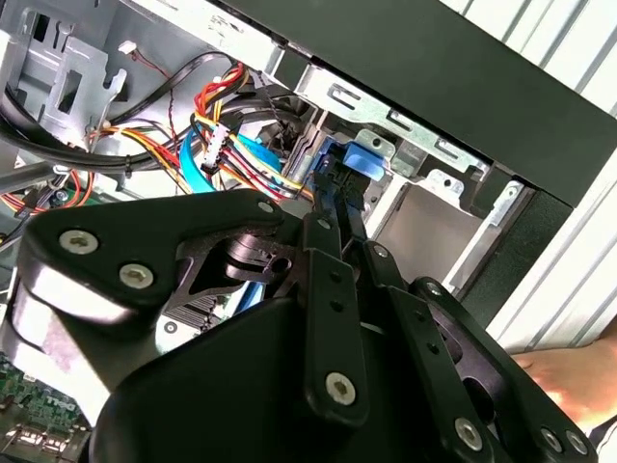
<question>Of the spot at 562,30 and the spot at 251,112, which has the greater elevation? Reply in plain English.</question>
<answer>Of the spot at 562,30 and the spot at 251,112, the spot at 251,112 is higher.</answer>
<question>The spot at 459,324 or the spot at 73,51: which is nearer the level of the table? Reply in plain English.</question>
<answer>Of the spot at 459,324 and the spot at 73,51, the spot at 73,51 is lower.</answer>
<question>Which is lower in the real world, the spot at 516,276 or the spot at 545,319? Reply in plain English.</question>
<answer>The one that's lower is the spot at 545,319.</answer>
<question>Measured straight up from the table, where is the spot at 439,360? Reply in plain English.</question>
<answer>The spot at 439,360 is 244 millimeters above the table.</answer>
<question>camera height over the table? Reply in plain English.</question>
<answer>The camera is 312 millimeters above the table.</answer>
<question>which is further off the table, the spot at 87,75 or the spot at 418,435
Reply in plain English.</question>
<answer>The one that's higher is the spot at 418,435.</answer>
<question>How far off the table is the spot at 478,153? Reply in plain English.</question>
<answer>Relative to the table, the height of the spot at 478,153 is 164 millimeters.</answer>
